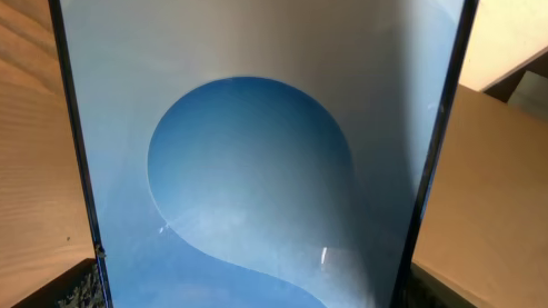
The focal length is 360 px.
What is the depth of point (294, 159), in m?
0.08
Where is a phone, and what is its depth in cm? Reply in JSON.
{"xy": [261, 63], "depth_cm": 7.0}
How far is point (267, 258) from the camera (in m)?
0.09
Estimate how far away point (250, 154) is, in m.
0.08
